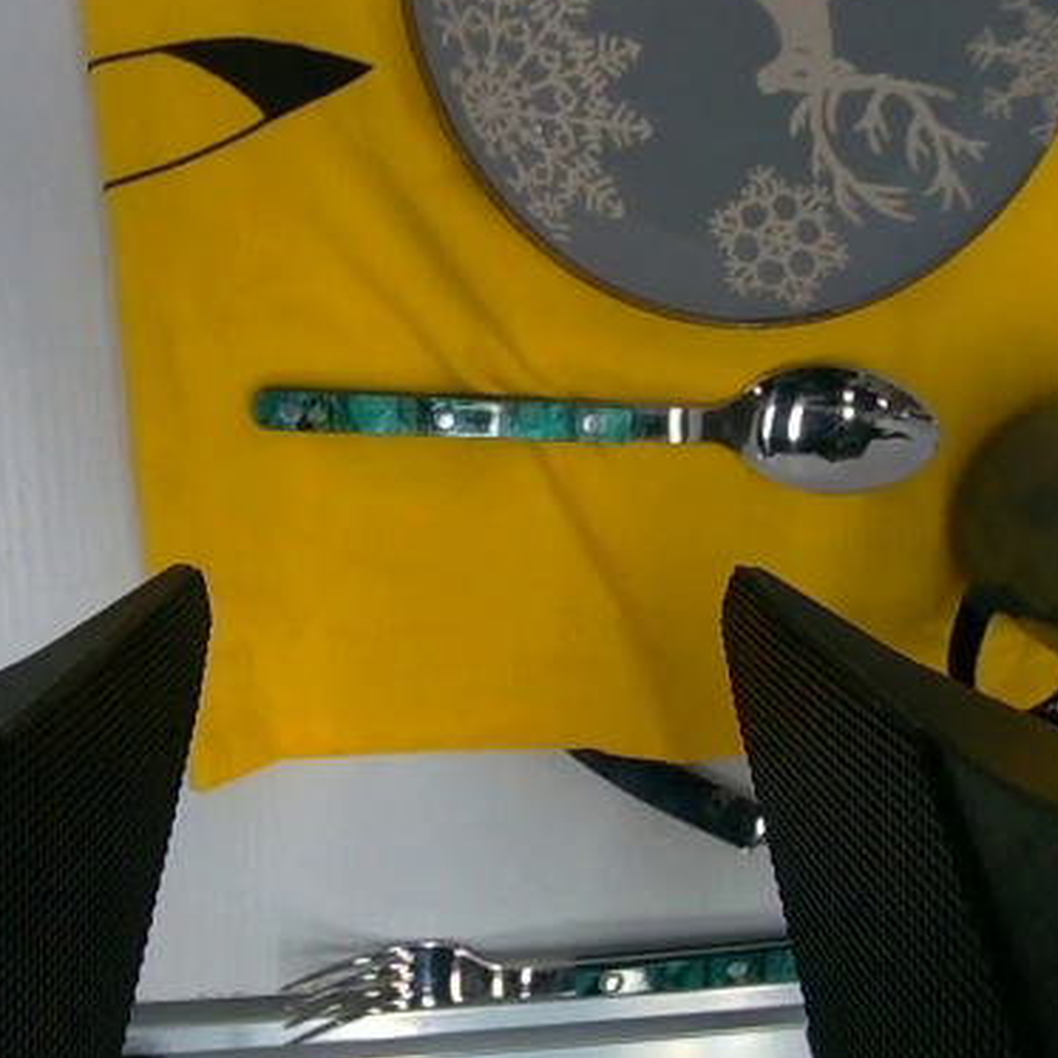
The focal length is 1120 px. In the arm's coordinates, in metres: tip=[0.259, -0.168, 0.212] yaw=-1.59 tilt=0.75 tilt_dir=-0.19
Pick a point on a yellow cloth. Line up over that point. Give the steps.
Yellow cloth: at (418, 594)
Where the gripper would land: (370, 436)
Gap right in the image ≈ 0.015 m
Gap up in the image ≈ -0.051 m
Image right, in the arm's axes = (cos(yaw), sin(yaw)) = (cos(-1.59), sin(-1.59)) = (-0.019, -1.000)
Image up, in the arm's axes = (-sin(yaw), cos(yaw)) = (1.000, -0.019)
Move = gap right × image right + gap up × image up = 0.015 × (-0.019, -1.000) + (-0.051) × (1.000, -0.019) = (-0.051, -0.014) m
New position = tip + move = (0.259, -0.168) + (-0.051, -0.014) = (0.208, -0.182) m
Length of the move = √((-0.051)² + (-0.014)²) = 0.053 m
Lined up before the move (within 0.02 m)? 0.053 ≥ 0.02, so no
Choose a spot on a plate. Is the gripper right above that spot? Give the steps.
Plate: at (753, 32)
Where the gripper would land: (370, 436)
Gap right in the image ≈ 0.115 m
Gap up in the image ≈ 0.120 m
Image right, in the arm's axes = (cos(yaw), sin(yaw)) = (cos(-1.59), sin(-1.59)) = (-0.019, -1.000)
Image up, in the arm's axes = (-sin(yaw), cos(yaw)) = (1.000, -0.019)
Move = gap right × image right + gap up × image up = 0.115 × (-0.019, -1.000) + 0.120 × (1.000, -0.019) = (0.118, -0.117) m
New position = tip + move = (0.259, -0.168) + (0.118, -0.117) = (0.377, -0.285) m
Length of the move = √(0.118² + (-0.117)²) = 0.166 m
Lined up (within 0.02 m)? 0.166 ≥ 0.02, so no
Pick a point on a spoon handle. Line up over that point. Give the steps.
Spoon handle: at (279, 409)
Where the gripper would land: (370, 436)
Gap right in the image ≈ -0.027 m
Gap up in the image ≈ 0.007 m
Image right, in the arm's axes = (cos(yaw), sin(yaw)) = (cos(-1.59), sin(-1.59)) = (-0.019, -1.000)
Image up, in the arm's axes = (-sin(yaw), cos(yaw)) = (1.000, -0.019)
Move = gap right × image right + gap up × image up = -0.027 × (-0.019, -1.000) + 0.007 × (1.000, -0.019) = (0.008, 0.027) m
New position = tip + move = (0.259, -0.168) + (0.008, 0.027) = (0.267, -0.141) m
Length of the move = √(0.008² + 0.027²) = 0.028 m
Lined up before the move (within 0.02 m)? 0.028 ≥ 0.02, so no
